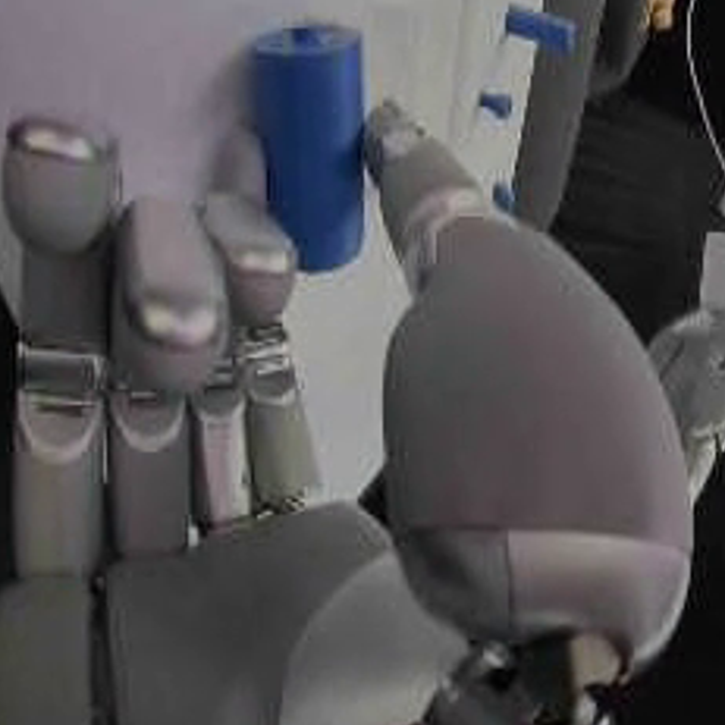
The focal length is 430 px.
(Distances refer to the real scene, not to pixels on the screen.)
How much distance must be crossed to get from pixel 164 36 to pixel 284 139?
4.0 cm

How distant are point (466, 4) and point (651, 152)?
211.2cm

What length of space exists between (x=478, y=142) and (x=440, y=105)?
0.070 meters

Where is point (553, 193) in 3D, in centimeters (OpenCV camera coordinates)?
(32.6, -21.6, 64.3)

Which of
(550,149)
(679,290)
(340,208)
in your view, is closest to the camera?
(340,208)

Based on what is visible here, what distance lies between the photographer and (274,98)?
0.103 m

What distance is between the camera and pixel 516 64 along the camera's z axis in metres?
0.269

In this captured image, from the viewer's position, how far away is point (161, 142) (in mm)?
98

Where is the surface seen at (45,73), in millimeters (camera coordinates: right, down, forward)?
(-70, -49, 66)

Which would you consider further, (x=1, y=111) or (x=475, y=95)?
(x=475, y=95)

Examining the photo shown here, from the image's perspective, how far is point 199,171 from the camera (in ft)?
0.368

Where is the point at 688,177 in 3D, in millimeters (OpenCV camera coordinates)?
(1542, -606, 1558)

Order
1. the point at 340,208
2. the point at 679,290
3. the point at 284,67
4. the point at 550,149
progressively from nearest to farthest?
the point at 284,67, the point at 340,208, the point at 550,149, the point at 679,290

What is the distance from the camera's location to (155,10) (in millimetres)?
79

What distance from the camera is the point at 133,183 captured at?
9.7 centimetres

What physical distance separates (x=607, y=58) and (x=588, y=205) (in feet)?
1.453

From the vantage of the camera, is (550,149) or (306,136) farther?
(550,149)

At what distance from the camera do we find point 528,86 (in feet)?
1.081

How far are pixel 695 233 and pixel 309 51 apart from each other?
1825mm

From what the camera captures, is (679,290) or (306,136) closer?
(306,136)

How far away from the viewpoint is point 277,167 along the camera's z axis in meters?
0.115

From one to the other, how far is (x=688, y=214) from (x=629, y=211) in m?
0.320

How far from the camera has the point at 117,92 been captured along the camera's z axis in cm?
8.2
